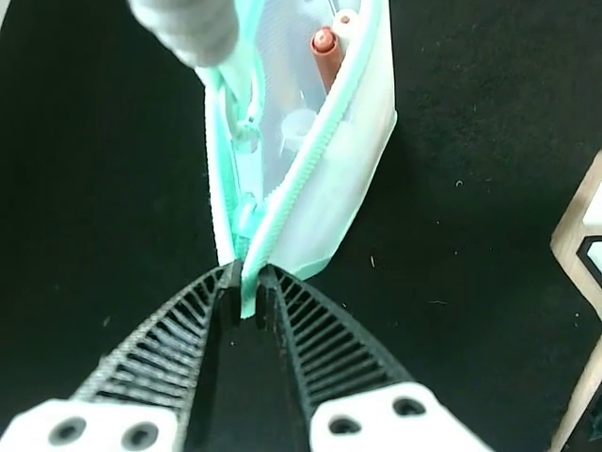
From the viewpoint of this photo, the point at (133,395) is 0.085m away.
